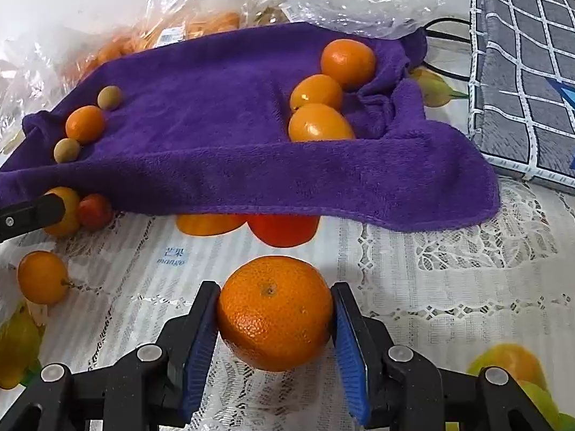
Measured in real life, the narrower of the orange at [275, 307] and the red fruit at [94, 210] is the red fruit.
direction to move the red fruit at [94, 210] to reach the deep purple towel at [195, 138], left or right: right
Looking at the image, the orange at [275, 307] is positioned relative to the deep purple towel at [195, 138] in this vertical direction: down.
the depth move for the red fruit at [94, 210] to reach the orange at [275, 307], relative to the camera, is closer
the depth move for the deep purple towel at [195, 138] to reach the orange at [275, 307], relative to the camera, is closer
